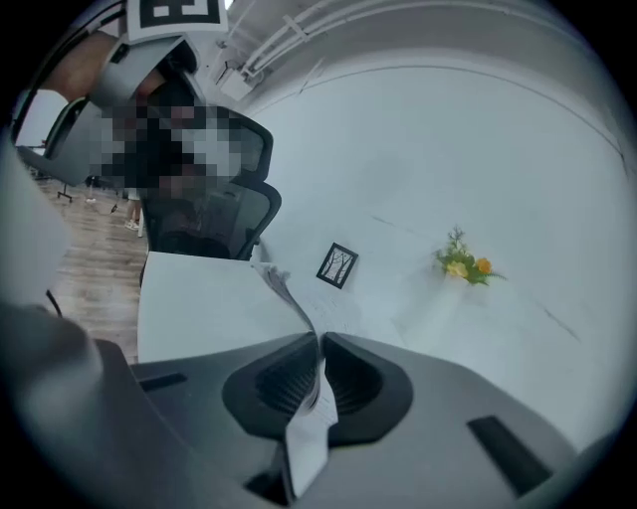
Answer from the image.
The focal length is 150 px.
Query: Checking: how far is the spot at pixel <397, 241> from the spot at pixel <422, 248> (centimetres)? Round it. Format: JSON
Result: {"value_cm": 9}
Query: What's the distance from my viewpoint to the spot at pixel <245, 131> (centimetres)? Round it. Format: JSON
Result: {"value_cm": 33}
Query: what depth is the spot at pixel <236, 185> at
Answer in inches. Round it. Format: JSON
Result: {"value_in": 16}
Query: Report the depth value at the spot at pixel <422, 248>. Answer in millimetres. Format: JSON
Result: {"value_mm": 452}
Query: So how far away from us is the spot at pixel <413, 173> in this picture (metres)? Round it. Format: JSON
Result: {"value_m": 0.48}
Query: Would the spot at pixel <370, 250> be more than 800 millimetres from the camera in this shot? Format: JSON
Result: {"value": false}
